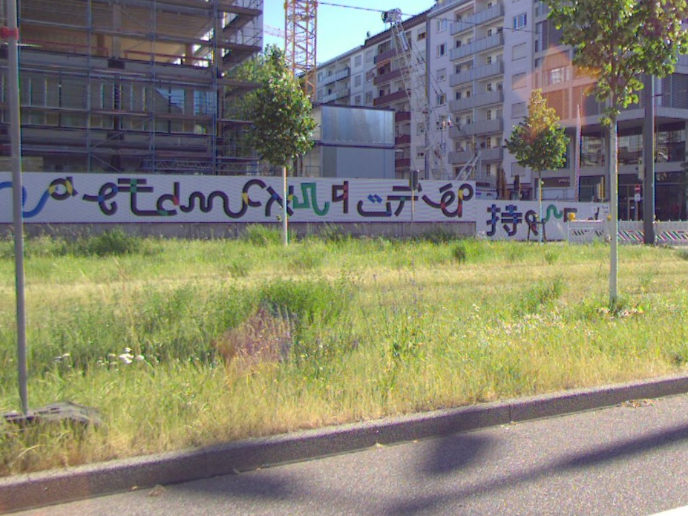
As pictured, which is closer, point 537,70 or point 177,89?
point 177,89

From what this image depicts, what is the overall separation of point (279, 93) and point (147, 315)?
573 inches

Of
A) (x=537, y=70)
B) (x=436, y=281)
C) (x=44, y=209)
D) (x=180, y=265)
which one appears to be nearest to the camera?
(x=436, y=281)

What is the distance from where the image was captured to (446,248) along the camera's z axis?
60.7 ft

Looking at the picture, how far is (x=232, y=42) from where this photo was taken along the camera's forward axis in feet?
137

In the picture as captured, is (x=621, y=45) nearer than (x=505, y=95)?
Yes

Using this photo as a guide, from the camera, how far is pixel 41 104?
38.4 m

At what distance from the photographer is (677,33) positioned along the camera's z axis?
839cm

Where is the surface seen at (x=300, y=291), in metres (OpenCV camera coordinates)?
(-0.53, 0.40, 9.55)

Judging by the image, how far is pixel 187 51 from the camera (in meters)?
49.9

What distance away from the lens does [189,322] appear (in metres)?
8.95

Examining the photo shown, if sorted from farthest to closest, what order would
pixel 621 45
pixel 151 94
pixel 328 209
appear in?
pixel 151 94, pixel 328 209, pixel 621 45

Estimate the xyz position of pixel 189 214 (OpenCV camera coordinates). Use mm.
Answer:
(-6756, -1886, 33646)

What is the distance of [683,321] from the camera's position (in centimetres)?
717

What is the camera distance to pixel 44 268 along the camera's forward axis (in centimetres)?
1489

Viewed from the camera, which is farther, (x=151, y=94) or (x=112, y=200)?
(x=151, y=94)

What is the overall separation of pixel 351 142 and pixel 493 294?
44354 mm

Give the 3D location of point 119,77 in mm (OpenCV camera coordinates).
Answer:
(-11885, -9380, 40566)

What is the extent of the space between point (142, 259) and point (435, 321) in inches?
429

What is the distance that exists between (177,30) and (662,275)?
4070cm

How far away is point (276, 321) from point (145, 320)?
7.54 feet

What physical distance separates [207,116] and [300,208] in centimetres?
1029

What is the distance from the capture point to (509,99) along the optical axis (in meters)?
73.7
